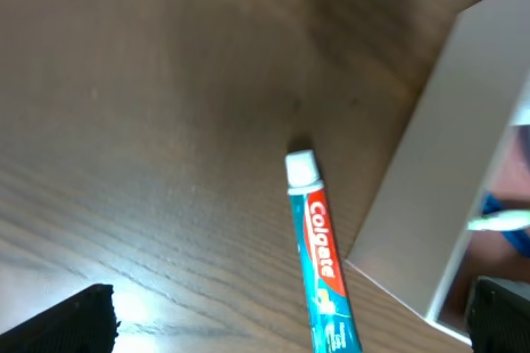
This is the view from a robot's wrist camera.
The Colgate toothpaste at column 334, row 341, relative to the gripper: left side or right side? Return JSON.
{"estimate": "right"}
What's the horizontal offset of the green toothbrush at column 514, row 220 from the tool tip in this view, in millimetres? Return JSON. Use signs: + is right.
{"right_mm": 159}
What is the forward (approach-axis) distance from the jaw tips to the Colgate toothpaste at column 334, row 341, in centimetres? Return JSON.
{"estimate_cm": 8.6}
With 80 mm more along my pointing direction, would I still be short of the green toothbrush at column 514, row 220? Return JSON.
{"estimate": true}
